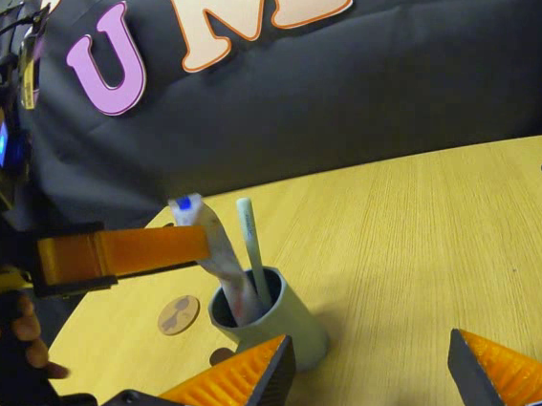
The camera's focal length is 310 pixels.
(1) Compared with point (490,257), is point (271,224) closer to the camera? True or false?
Solution: false
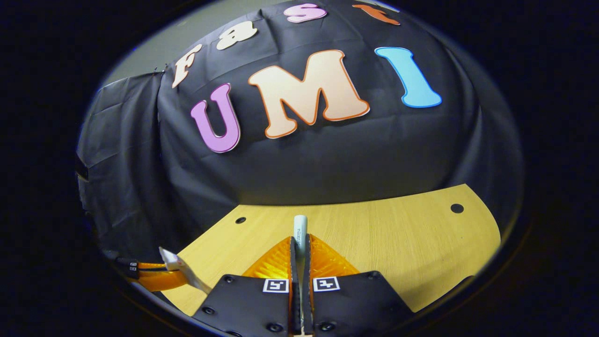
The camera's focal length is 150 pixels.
(2) Compared with point (339,107), is point (183,164) closer to the camera? True or false?
Solution: false
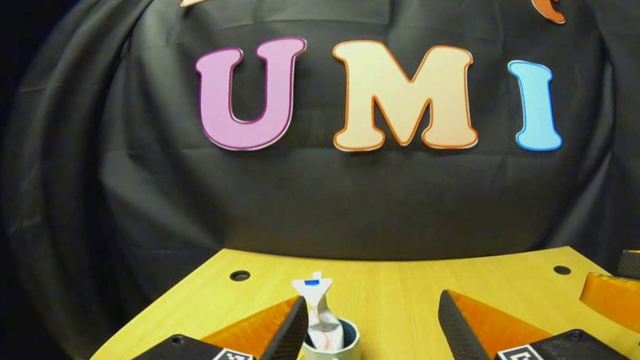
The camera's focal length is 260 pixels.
(3) Compared with point (535,149), is point (177,88) closer to the camera? True or false?
Solution: false
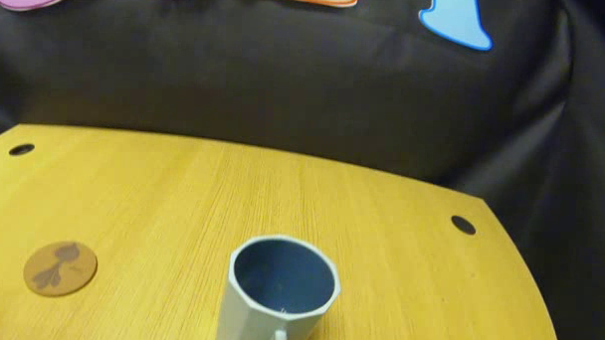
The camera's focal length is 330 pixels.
(4) Compared with point (334,256), is point (257,335) closer to the camera? True or false?
Solution: true
